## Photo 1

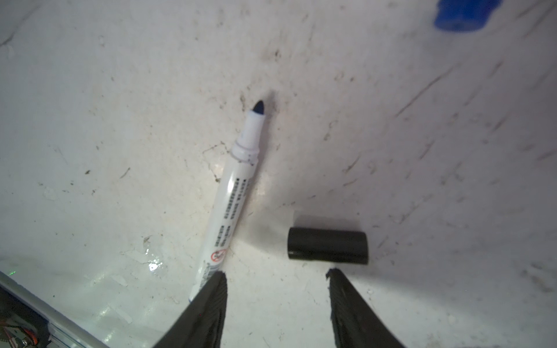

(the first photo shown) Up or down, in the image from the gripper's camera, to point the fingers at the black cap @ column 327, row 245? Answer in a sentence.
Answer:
To aim directly at the black cap @ column 327, row 245, the end effector must shift, in its own camera frame, up.
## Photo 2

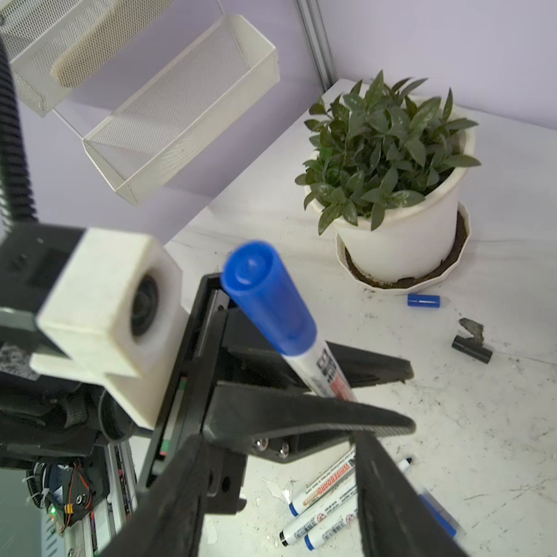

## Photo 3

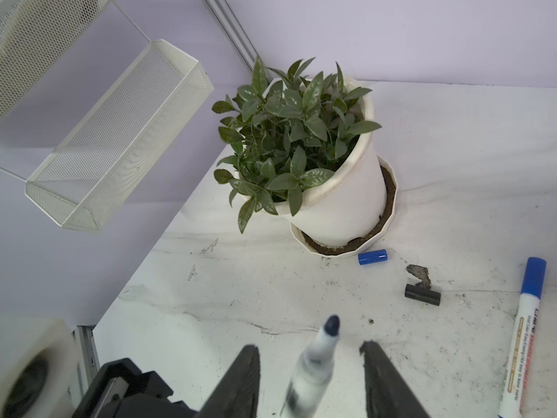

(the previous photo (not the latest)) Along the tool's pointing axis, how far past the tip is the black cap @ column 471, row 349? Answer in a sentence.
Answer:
In the gripper's forward direction, the gap from the tips to the black cap @ column 471, row 349 measures 18 centimeters.
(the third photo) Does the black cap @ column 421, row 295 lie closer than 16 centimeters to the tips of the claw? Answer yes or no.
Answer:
No
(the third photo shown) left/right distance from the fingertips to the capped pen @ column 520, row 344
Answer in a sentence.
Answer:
For the fingers to line up with the capped pen @ column 520, row 344, the hand should shift 18 centimeters right.
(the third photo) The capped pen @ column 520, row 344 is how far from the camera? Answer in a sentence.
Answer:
The depth of the capped pen @ column 520, row 344 is 21 centimeters.
